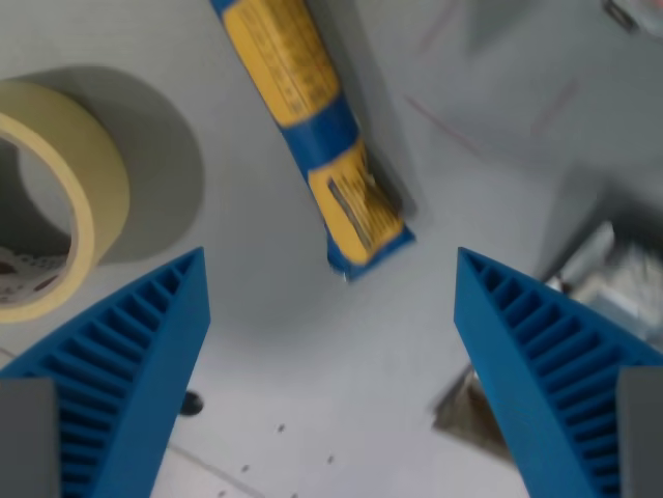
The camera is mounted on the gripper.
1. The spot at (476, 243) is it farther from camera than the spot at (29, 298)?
yes
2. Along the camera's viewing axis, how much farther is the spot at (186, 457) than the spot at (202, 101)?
roughly 8.3 cm
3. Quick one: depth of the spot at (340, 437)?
roughly 36.3 cm
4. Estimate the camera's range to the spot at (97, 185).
roughly 26.6 cm
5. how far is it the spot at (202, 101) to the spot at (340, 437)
roughly 20.1 cm
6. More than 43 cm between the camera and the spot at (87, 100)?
no
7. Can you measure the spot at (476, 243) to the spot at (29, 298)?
roughly 20.7 cm
